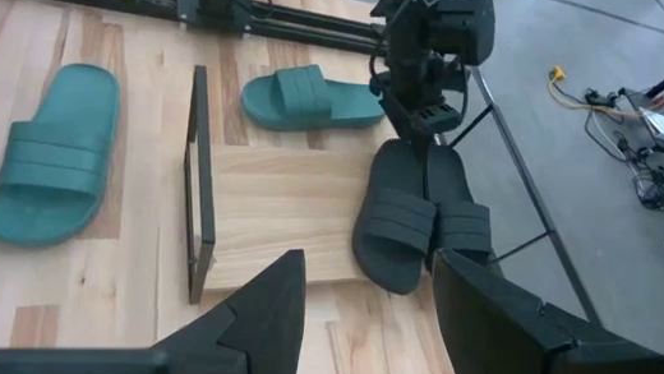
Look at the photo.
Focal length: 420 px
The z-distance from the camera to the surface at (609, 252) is 2.2 m.
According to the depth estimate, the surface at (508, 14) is 3.3 m from the camera.
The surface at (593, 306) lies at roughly 1.9 m from the camera.
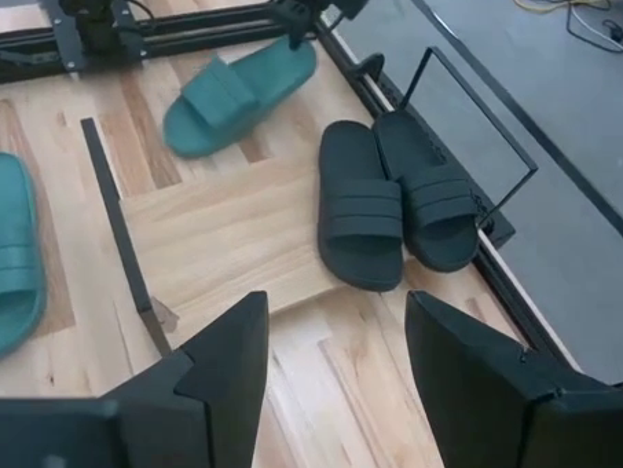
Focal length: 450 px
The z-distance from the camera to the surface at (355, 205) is 0.5 m.
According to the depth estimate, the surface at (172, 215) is 0.5 m from the camera.
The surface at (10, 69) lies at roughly 0.6 m from the camera.
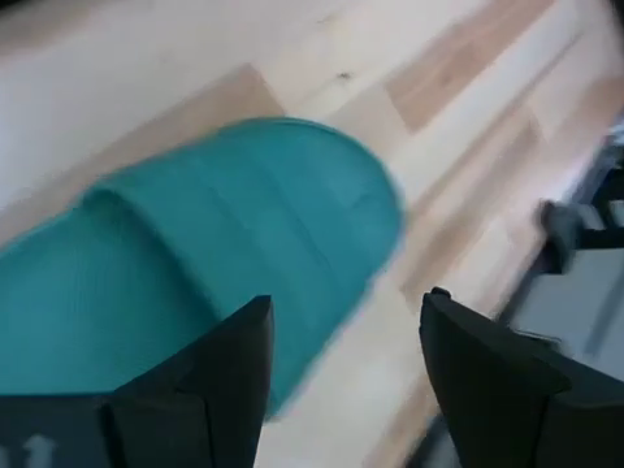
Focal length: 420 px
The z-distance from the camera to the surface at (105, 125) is 0.2 m.
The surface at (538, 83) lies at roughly 0.4 m from the camera.
